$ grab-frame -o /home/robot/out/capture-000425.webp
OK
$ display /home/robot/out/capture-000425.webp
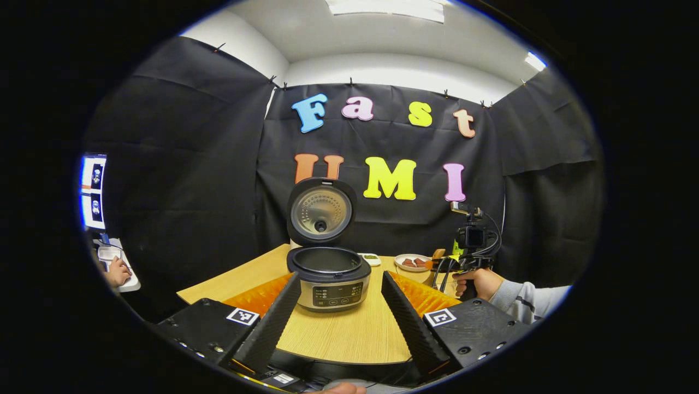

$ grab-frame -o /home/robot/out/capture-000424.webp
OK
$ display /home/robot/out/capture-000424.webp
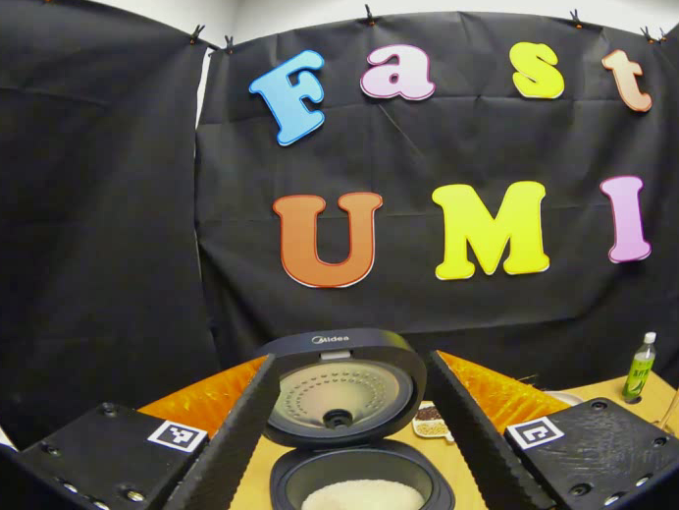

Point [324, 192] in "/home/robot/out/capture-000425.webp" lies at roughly 52.8 centimeters from the camera.
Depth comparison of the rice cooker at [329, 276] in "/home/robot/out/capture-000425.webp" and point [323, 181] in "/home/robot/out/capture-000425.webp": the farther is point [323, 181] in "/home/robot/out/capture-000425.webp".
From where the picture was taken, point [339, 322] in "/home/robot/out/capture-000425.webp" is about 32.3 centimeters away.
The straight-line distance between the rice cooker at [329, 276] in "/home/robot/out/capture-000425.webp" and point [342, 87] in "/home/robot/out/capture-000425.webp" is 134.5 centimeters.
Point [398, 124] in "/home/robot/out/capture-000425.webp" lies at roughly 103.7 centimeters from the camera.
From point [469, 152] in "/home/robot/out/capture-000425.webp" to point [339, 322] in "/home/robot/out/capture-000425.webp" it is 134.1 centimeters.
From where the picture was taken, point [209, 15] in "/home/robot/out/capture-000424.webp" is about 102.6 centimeters away.
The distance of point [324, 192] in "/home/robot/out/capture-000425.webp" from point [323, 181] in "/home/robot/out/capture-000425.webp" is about 4.0 centimeters.
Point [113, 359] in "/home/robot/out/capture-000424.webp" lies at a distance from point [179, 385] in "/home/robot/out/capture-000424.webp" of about 24.5 centimeters.
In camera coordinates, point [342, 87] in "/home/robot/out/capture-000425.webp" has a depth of 105.4 centimeters.
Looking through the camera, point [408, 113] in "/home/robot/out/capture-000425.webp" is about 103.7 centimeters away.
